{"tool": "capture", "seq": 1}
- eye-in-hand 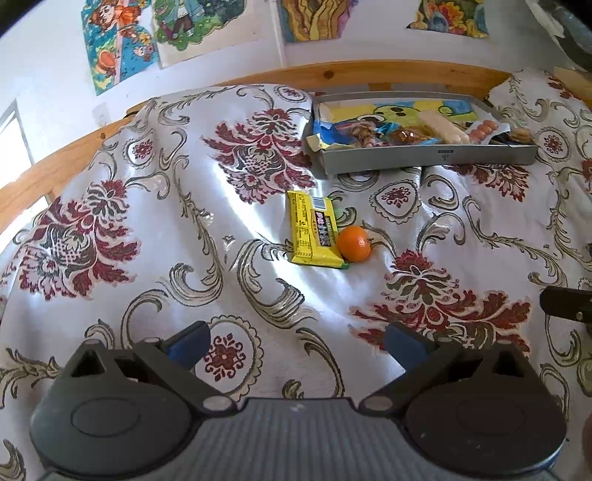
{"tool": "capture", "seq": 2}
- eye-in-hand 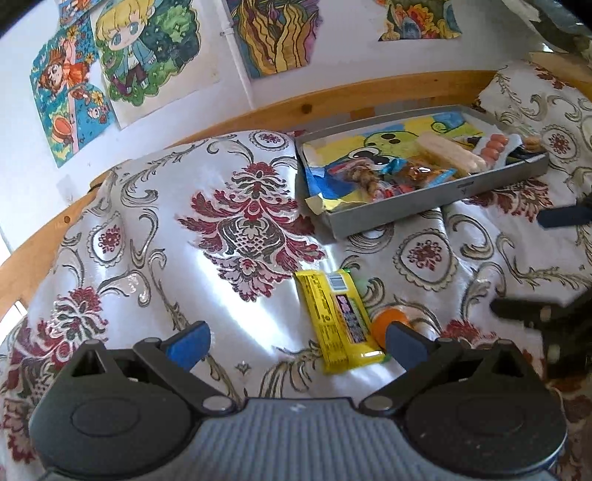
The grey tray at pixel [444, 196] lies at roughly 275 millimeters from the camera.
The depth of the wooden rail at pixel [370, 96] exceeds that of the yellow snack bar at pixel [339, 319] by 221 millimeters.
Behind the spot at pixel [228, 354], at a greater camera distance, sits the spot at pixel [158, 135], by 322 millimeters.
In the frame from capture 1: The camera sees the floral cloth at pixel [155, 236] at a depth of 270 millimeters.
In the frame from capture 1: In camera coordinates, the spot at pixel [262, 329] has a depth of 219 millimeters.
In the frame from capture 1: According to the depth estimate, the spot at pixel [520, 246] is 247 millimeters from the camera.
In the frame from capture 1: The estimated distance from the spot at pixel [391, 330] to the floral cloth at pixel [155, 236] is 253 millimeters.
